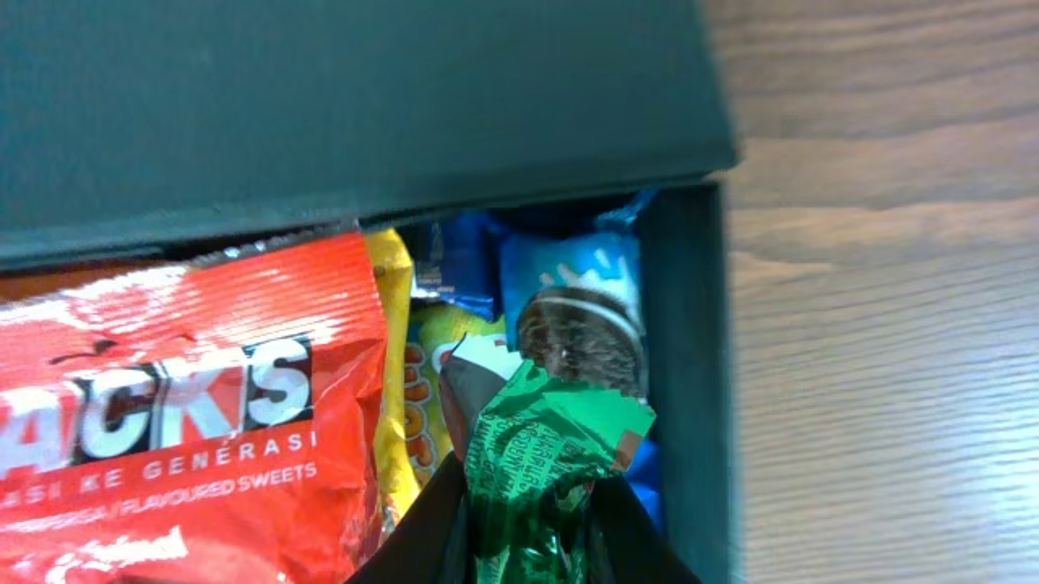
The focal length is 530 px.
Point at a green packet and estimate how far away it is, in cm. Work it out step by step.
Location: (560, 429)
Edge pixels: (467, 452), (588, 504)
Size in pixels = √((588 - 467)² + (504 - 452)²) = 132 px
Actual size ≈ 1.8 cm
Depth = focal length · actual size / size in pixels = 530 · 1.8 / 132 = 7.2 cm
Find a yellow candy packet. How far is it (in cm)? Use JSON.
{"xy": [387, 252], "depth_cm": 14.1}
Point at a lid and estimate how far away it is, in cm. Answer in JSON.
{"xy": [211, 119], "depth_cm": 10.8}
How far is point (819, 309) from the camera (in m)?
0.197
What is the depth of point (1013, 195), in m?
0.193
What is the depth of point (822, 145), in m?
0.186
